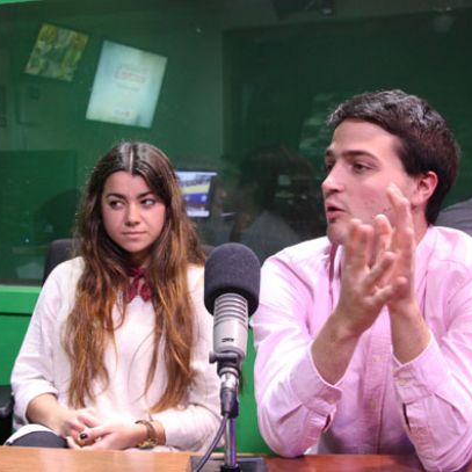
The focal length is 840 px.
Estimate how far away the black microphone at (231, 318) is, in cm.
129.8
